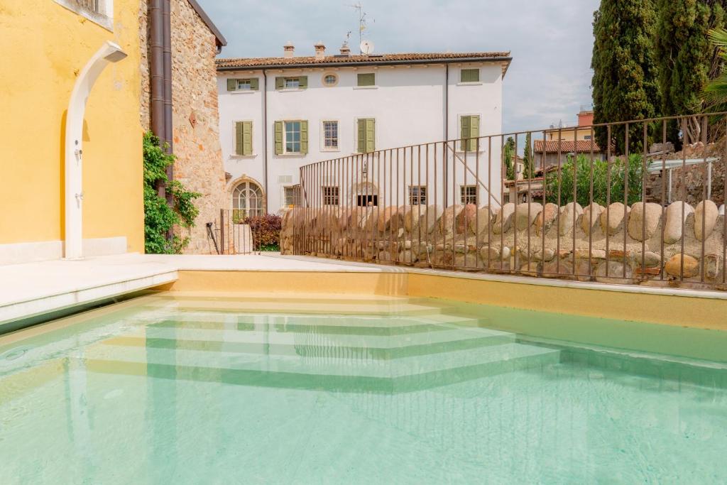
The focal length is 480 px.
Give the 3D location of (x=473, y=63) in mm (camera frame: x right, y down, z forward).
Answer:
(4075, -6646, 17969)

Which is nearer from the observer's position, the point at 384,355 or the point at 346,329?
the point at 384,355

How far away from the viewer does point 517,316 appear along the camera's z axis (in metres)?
4.19

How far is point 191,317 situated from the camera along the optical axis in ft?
13.8

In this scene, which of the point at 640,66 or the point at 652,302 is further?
the point at 640,66

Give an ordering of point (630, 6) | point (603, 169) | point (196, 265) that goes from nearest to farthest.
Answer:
point (196, 265) < point (603, 169) < point (630, 6)

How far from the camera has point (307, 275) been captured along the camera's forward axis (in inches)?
208

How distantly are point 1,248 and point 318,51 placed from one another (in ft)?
54.3

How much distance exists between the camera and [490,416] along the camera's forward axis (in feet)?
7.07

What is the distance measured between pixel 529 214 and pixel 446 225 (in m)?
1.16

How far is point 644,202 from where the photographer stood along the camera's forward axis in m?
3.77

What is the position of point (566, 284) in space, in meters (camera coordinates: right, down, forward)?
(1.73, 0.36, 4.11)

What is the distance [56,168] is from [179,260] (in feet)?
5.77

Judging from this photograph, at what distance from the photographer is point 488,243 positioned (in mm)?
4727

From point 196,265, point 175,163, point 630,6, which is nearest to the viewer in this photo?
point 196,265

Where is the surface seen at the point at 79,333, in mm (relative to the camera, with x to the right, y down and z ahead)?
(-2156, 689, 3668)

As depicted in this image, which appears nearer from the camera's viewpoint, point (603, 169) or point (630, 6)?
point (603, 169)

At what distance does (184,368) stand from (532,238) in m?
3.33

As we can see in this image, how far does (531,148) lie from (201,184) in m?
7.47

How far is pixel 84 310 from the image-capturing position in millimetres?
4449

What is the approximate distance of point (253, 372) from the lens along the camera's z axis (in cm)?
278

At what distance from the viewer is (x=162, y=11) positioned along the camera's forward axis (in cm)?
841

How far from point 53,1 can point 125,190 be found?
8.19ft
